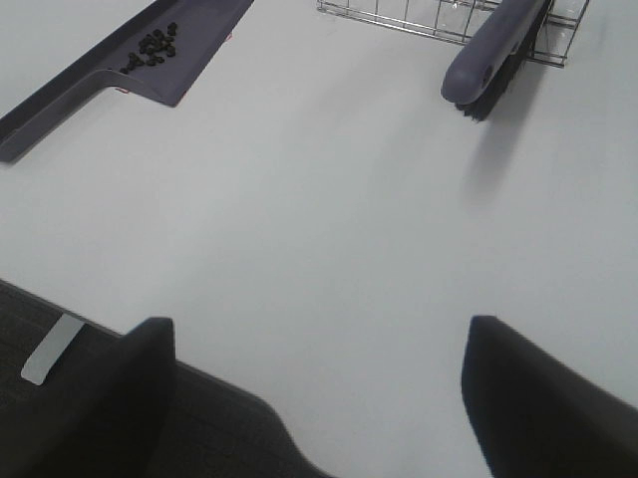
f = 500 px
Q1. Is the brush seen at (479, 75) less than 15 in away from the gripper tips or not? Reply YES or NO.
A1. YES

